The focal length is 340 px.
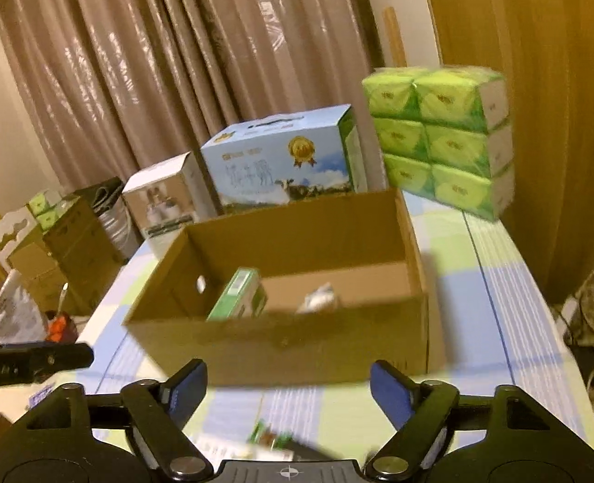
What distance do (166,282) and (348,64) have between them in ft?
4.02

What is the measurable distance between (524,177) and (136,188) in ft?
2.65

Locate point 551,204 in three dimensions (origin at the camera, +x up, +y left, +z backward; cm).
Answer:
(10.7, -60.6, -66.3)

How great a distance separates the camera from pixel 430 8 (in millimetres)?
499

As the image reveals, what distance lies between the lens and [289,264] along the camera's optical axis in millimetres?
542

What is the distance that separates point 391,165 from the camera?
684 millimetres

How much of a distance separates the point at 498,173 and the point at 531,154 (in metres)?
0.22

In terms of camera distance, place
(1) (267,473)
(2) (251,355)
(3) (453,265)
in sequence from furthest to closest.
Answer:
(3) (453,265) > (2) (251,355) > (1) (267,473)

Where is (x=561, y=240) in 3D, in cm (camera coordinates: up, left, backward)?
(2.8, -68.7, -70.8)

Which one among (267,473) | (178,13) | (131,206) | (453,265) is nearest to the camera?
(267,473)

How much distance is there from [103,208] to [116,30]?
2.818ft

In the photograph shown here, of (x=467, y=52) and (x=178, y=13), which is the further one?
(x=178, y=13)

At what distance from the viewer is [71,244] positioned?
116.1 centimetres

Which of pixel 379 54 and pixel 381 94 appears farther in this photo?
pixel 379 54

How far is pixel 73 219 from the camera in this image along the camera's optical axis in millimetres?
1204

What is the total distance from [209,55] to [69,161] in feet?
3.48

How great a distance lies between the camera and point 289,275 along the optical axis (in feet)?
1.82

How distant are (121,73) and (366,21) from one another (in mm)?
1096

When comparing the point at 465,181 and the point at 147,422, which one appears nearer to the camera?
the point at 147,422

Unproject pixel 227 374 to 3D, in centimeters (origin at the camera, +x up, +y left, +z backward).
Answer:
(-15.5, 8.2, -38.0)

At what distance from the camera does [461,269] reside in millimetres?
470

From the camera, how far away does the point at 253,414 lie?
0.36 metres

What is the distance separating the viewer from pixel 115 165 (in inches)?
61.86
